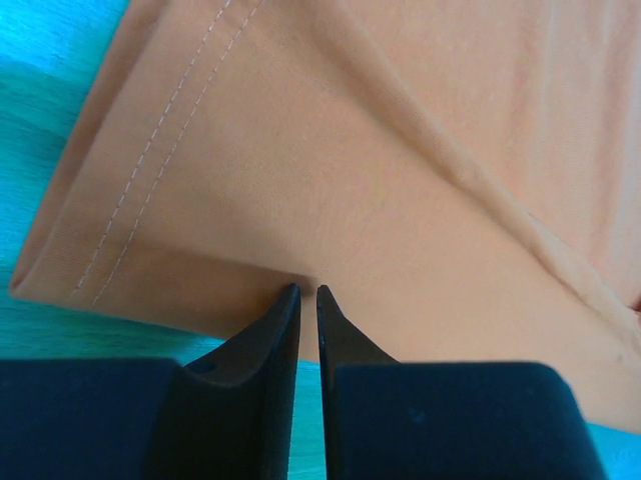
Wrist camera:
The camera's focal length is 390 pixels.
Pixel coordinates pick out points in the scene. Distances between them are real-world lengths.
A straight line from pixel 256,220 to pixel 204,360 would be 6.2 centimeters long.
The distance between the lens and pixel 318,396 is 17.7 centimeters.
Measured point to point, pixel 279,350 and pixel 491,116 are 14.2 centimeters apart.
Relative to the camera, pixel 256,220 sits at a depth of 13.3 centimeters.
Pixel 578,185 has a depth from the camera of 22.5 centimeters.
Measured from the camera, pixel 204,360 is 7.9 centimeters away.
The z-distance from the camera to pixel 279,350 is 9.6 centimeters.
